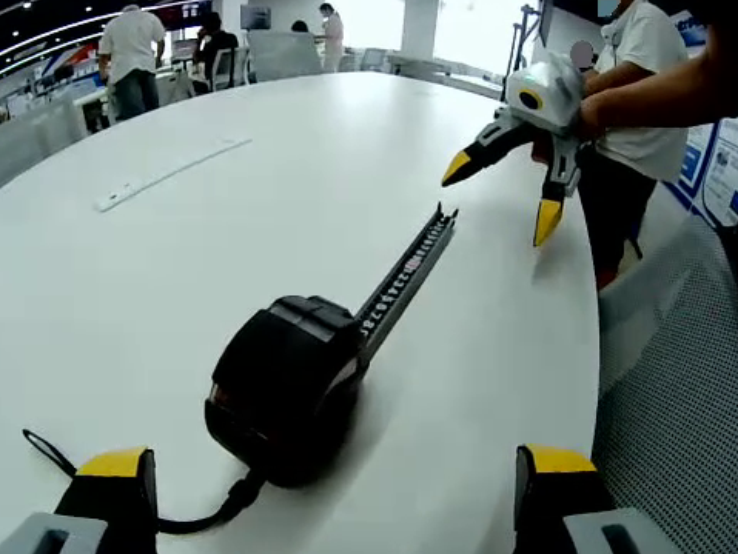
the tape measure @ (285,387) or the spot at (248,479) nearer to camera Looks like the tape measure @ (285,387).
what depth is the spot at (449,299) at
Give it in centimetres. That's 26.2 centimetres.
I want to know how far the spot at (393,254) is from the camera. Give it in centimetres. Roughly 29.8 centimetres from the viewpoint.
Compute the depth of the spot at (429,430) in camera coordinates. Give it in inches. Around 7.1 inches.
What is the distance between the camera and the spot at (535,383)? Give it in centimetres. 20.5 centimetres from the camera.
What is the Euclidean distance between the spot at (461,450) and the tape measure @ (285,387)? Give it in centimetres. Close to 12.0 centimetres.
